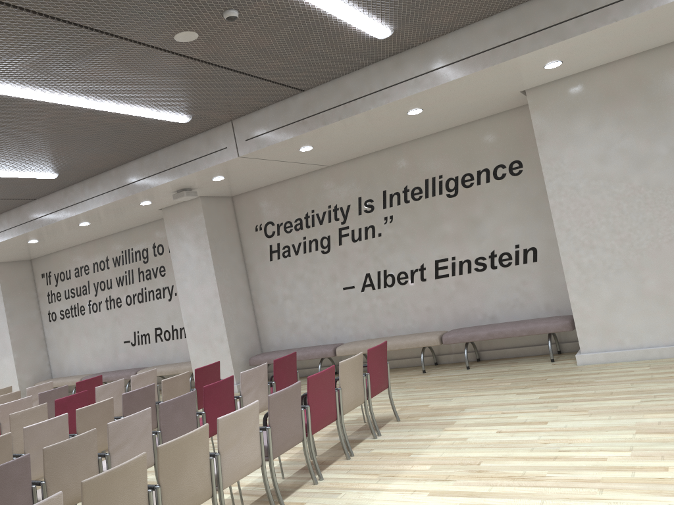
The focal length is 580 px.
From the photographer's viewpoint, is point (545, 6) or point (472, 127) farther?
point (472, 127)

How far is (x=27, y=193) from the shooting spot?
31.7 ft

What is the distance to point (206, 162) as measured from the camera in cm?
816

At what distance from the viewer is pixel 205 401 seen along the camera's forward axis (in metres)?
5.66

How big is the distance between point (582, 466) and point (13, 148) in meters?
7.08

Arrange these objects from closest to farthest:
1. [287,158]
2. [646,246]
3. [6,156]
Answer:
[646,246] → [6,156] → [287,158]

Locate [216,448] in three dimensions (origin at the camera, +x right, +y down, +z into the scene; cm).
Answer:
(-139, 226, 674)

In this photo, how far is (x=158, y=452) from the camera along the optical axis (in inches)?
142

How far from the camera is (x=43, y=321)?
47.4 ft

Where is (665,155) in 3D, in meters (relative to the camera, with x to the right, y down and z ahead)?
(3.74, -1.11, 6.64)

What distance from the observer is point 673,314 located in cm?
672

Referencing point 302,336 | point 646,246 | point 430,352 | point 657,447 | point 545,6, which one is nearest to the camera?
point 657,447

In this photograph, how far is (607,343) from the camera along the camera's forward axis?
710cm

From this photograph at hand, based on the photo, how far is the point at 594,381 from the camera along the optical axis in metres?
6.37

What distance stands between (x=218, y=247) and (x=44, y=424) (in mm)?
5326

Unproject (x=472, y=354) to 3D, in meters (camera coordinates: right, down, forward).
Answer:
(2.05, 1.53, 8.80)

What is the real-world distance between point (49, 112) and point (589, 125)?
6.15 meters

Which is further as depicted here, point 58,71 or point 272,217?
point 272,217

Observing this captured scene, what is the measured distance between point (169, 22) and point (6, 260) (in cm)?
1108

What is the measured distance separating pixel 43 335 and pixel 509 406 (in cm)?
1232

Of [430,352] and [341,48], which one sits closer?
[341,48]

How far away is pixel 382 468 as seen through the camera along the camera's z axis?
499 centimetres

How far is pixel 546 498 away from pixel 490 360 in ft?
16.1
